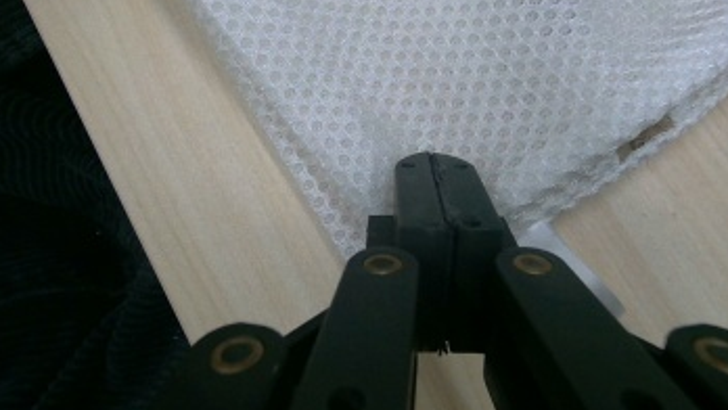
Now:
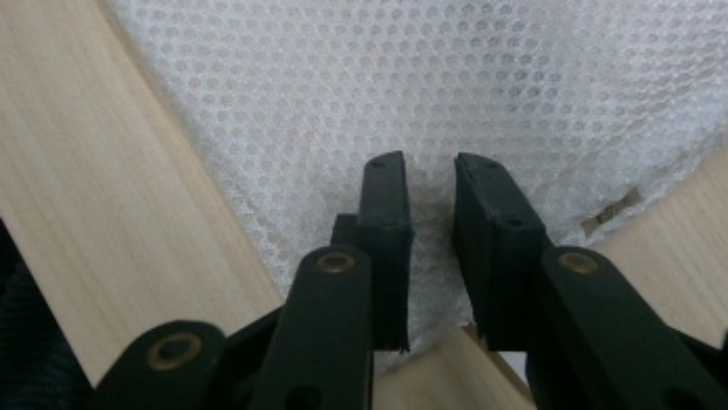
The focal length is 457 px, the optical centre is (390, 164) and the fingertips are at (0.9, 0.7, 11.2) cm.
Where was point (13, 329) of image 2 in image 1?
[128, 345]
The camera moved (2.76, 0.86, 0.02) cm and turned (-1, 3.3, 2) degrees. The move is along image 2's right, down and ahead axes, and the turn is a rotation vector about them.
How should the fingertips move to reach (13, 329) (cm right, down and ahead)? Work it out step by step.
Match in image 1: (128, 345)
Lens distortion: small
Corrected for the turn = (128, 345) rotated by (1, -3.3, -2) degrees = (100, 352)
Shift in x = 100 - 13 = 87 px
Pixels from centre = 100 - 390 = -290 px
Depth = (focal length * move right - pixels from centre * move ahead) / shift = (457 * 2.76 - (-290) * 0.02) / 87 = (1261.32 - (-5.8)) / 87 = 1267.12 / 87 = 14.6 cm
Right of the camera ~ -12.2 cm
Down from the camera ~ 5.3 cm
Offset = (right, down, depth) - fingertips = (-12.2, 5.3, 14.6) - (0.9, 0.7, 11.2) = (-13.1, 4.6, 3.4) cm
Is that point where the fingertips would close? no
